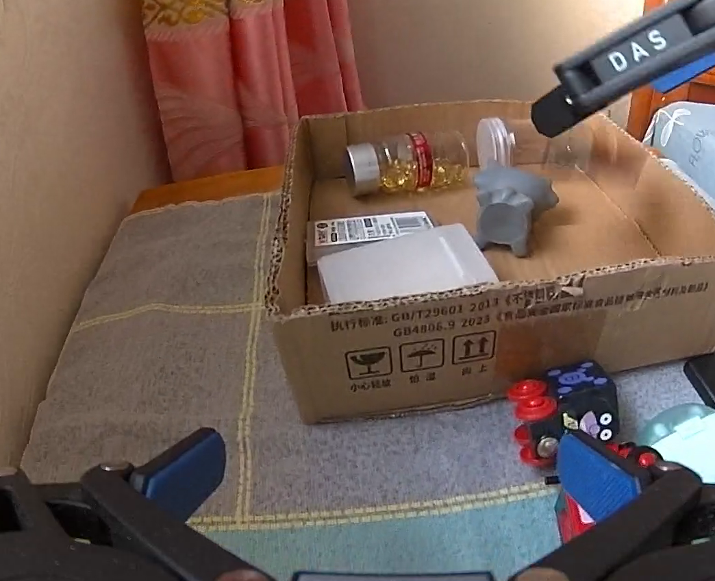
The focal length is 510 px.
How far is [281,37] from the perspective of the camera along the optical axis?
540 mm

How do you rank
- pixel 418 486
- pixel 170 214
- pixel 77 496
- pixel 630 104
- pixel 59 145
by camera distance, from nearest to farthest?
pixel 77 496
pixel 418 486
pixel 59 145
pixel 170 214
pixel 630 104

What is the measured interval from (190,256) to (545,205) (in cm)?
25.8

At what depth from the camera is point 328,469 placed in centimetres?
23.4

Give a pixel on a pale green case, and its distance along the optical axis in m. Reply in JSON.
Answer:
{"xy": [692, 441], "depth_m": 0.197}

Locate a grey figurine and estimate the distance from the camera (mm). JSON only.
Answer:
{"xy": [511, 211], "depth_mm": 296}

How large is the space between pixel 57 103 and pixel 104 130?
0.283 feet

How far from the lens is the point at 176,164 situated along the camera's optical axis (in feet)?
1.894

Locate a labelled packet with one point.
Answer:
(370, 229)

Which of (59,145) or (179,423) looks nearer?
(179,423)

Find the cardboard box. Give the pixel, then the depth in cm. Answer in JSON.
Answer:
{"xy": [466, 345], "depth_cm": 22.4}

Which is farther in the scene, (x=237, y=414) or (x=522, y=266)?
(x=522, y=266)

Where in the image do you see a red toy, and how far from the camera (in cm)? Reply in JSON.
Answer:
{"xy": [535, 421], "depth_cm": 20.3}

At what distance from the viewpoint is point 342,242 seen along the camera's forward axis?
0.315 metres

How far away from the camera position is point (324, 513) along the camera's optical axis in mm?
217

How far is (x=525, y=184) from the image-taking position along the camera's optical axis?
12.50 inches

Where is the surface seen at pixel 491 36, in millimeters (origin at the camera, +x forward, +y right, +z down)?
(1018, 291, -574)

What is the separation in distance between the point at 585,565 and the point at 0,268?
1.100 feet

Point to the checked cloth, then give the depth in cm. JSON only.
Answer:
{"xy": [158, 331], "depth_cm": 31.1}

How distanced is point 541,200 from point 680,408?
163mm

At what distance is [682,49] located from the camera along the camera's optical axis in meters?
0.121

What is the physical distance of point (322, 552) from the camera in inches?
7.97

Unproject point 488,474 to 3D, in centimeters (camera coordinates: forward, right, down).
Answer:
(22.4, 6.1, 8.6)
